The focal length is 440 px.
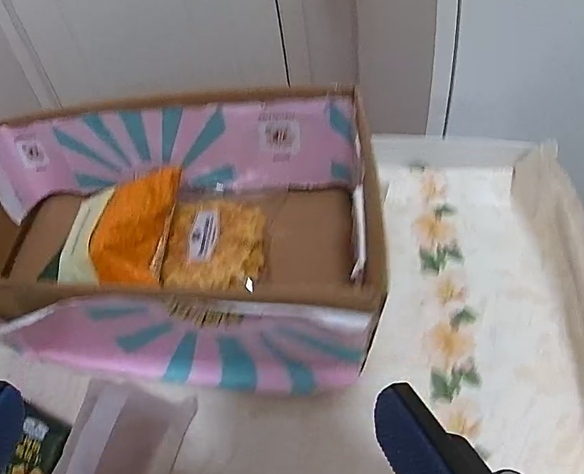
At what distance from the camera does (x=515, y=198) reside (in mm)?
355

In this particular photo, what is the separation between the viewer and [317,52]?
1.15 metres

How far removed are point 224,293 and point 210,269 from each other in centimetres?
10.4

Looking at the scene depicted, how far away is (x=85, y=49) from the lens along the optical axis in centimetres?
112.0

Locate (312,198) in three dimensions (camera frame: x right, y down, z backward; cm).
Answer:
(1.7, -3.1, -36.1)

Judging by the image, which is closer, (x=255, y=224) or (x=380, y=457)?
(x=380, y=457)

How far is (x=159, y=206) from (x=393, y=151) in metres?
0.20

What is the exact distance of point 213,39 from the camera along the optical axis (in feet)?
3.66

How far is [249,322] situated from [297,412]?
85 millimetres

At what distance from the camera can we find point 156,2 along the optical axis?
101.9 cm

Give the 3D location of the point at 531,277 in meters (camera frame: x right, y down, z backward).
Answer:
(0.190, 0.027, -0.310)

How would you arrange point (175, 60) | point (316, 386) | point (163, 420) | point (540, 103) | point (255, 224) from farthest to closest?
point (175, 60) → point (540, 103) → point (255, 224) → point (316, 386) → point (163, 420)

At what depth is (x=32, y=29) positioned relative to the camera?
103.9 cm

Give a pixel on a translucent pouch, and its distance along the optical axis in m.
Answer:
(124, 458), 0.212 m

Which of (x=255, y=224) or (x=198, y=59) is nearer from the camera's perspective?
(x=255, y=224)

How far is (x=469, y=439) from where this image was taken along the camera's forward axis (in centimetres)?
24.0

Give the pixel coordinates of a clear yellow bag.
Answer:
(217,242)

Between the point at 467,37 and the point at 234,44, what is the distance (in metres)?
0.94

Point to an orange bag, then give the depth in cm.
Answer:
(138, 228), 27.9 cm

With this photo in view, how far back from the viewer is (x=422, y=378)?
10.57 inches
